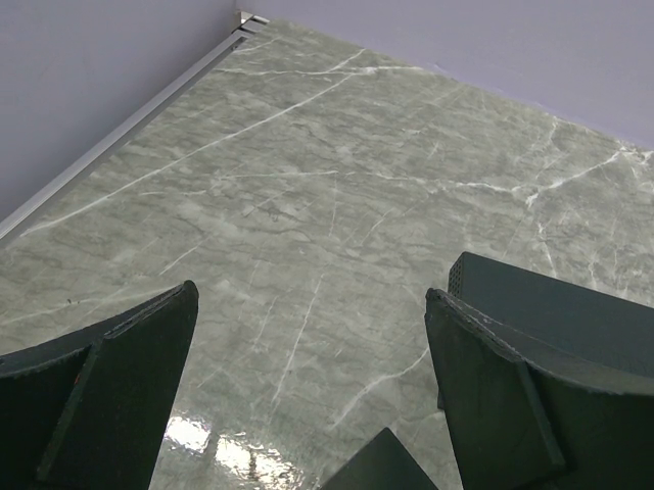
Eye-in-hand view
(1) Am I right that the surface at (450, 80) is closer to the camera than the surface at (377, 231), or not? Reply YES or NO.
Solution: NO
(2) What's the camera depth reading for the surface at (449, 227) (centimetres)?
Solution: 31.3 cm
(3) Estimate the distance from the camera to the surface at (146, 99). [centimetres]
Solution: 38.4 cm
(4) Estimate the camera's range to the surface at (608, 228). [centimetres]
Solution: 34.1 cm
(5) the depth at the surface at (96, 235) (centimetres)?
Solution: 26.1 cm
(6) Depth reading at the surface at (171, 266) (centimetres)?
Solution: 25.5 cm
